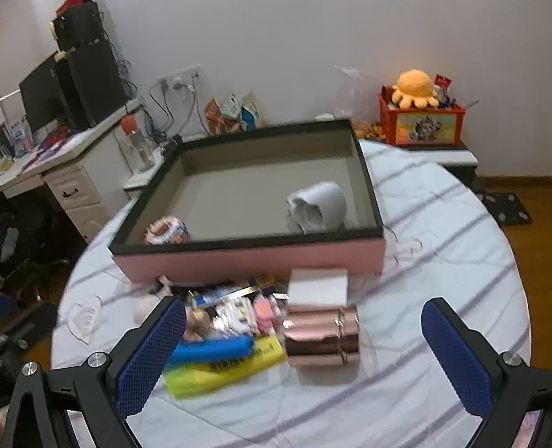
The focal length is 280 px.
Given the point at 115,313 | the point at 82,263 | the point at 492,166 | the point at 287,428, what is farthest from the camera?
the point at 492,166

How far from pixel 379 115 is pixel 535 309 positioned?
108.8 cm

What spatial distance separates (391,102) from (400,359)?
1.058m

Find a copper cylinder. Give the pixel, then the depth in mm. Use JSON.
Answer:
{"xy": [323, 336], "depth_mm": 176}

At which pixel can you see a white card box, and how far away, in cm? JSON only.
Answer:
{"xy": [319, 287], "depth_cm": 23.1}

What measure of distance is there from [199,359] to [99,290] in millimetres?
196

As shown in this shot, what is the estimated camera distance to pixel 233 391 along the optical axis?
19.3 centimetres

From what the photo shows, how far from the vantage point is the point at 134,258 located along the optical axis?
27.2 centimetres

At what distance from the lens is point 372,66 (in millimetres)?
1007

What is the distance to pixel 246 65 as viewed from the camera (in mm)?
1090

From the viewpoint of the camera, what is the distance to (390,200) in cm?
31.9

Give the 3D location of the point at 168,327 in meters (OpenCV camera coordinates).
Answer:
(-0.041, 0.039, 0.097)

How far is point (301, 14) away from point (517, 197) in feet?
4.850

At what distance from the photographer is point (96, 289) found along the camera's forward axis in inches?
11.90

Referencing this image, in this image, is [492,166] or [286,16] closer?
[286,16]

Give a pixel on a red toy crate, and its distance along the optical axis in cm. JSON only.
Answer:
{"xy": [421, 126], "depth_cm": 92.9}

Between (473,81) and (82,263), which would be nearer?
(82,263)

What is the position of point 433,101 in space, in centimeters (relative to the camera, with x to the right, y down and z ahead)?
(59.2, -47.2, 88.0)

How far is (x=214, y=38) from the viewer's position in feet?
3.336

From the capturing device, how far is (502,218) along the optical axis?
1082 mm
